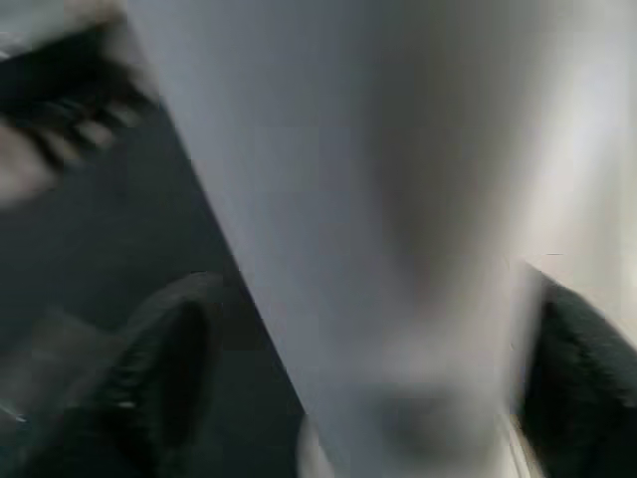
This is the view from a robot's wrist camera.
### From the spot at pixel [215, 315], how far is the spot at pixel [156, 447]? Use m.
0.027 m

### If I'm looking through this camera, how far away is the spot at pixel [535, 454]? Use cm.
8.2 cm

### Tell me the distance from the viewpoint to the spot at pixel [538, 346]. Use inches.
2.9 in

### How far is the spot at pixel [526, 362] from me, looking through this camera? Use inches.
3.1 in

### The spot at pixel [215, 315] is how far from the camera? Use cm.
8.5 cm

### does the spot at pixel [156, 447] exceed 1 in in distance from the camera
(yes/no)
yes

